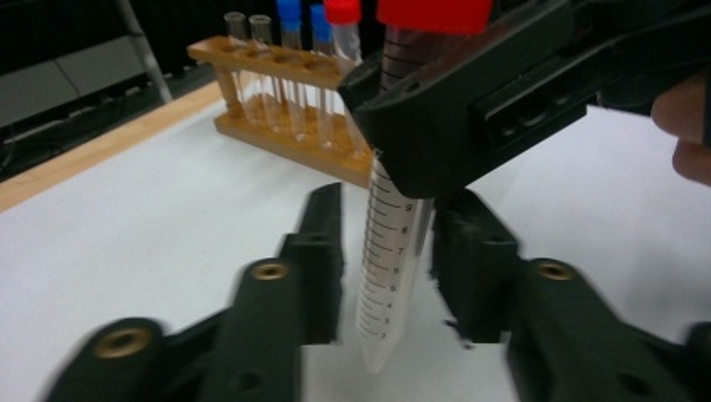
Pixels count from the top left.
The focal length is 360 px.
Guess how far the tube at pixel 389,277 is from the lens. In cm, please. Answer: 9
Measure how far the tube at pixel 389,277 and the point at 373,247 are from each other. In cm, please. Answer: 1
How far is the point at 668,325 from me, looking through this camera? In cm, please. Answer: 19
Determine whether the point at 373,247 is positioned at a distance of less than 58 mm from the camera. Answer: no
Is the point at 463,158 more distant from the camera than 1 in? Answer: yes
